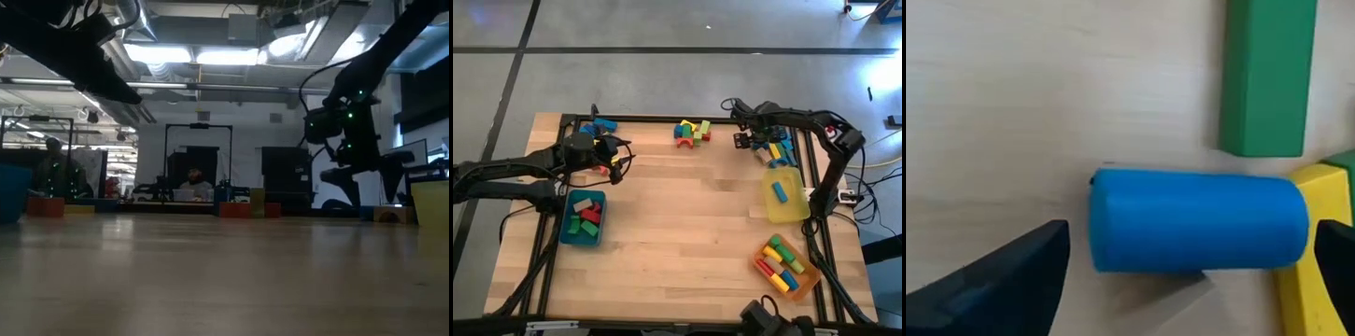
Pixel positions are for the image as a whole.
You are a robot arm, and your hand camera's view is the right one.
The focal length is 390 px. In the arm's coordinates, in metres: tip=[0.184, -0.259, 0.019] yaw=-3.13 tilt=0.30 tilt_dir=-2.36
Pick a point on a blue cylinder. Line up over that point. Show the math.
Blue cylinder: pixel (1198, 222)
Going straight down, the gripper lands at: (1195, 238)
Gap right in the image ≈ 0.000 m
Gap up in the image ≈ 0.005 m
Image right, in the arm's axes = (cos(yaw), sin(yaw)) = (cos(-3.13), sin(-3.13)) = (-1.000, -0.012)
Image up, in the arm's axes = (-sin(yaw), cos(yaw)) = (0.012, -1.000)
Move = gap right · image right + gap up · image up = 0.000 · (-1.000, -0.012) + 0.005 · (0.012, -1.000) = (0.000, -0.005) m
Target = tip + move = (0.184, -0.259) + (0.000, -0.005) = (0.184, -0.264) m
Distance to move = √(0.000² + (-0.005)²) = 0.005 m
Already lined up (within 0.02 m)? 0.005 < 0.02, so yes
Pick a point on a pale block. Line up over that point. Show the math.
Pale block: pixel (1178, 332)
Going straight down, the gripper lands at: (1195, 238)
Gap right in the image ≈ -0.004 m
Gap up in the image ≈ -0.029 m
Image right, in the arm's axes = (cos(yaw), sin(yaw)) = (cos(-3.13), sin(-3.13)) = (-1.000, -0.012)
Image up, in the arm's axes = (-sin(yaw), cos(yaw)) = (0.012, -1.000)
Move = gap right · image right + gap up · image up = -0.004 · (-1.000, -0.012) + (-0.029) · (0.012, -1.000) = (0.004, 0.029) m
Target = tip + move = (0.184, -0.259) + (0.004, 0.029) = (0.188, -0.230) m
Distance to move = √(0.004² + 0.029²) = 0.029 m
Already lined up (within 0.02 m)? 0.029 ≥ 0.02, so no
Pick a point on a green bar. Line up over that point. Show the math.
Green bar: pixel (1268, 52)
Going straight down, the gripper lands at: (1195, 238)
Gap right in the image ≈ 0.027 m
Gap up in the image ≈ 0.053 m
Image right, in the arm's axes = (cos(yaw), sin(yaw)) = (cos(-3.13), sin(-3.13)) = (-1.000, -0.012)
Image up, in the arm's axes = (-sin(yaw), cos(yaw)) = (0.012, -1.000)
Move = gap right · image right + gap up · image up = 0.027 · (-1.000, -0.012) + 0.053 · (0.012, -1.000) = (-0.026, -0.053) m
Target = tip + move = (0.184, -0.259) + (-0.026, -0.053) = (0.158, -0.312) m
Distance to move = √((-0.026)² + (-0.053)²) = 0.059 m
Already lined up (within 0.02 m)? 0.059 ≥ 0.02, so no
